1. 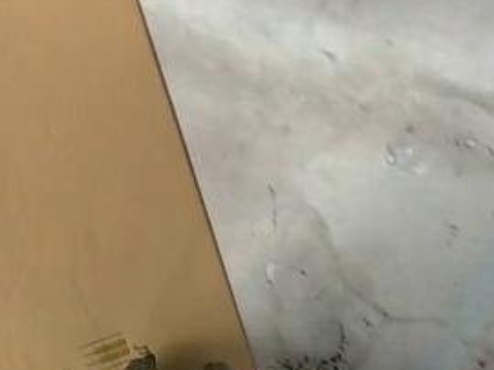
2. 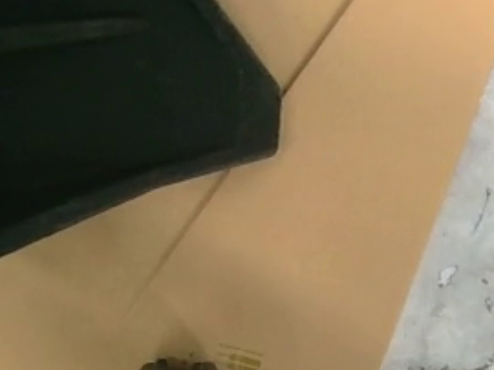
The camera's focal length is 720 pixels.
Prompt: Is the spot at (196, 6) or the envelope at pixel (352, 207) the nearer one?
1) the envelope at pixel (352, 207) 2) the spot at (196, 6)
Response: 2)

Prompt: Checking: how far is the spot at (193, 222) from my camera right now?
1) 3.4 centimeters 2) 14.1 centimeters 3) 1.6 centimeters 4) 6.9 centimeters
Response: 2)

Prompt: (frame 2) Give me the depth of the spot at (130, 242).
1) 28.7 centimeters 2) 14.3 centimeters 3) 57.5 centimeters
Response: 2)

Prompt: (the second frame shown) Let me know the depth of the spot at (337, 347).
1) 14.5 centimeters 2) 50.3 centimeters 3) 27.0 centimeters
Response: 1)

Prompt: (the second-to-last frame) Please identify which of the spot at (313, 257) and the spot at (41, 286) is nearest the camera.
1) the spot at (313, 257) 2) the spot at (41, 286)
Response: 1)

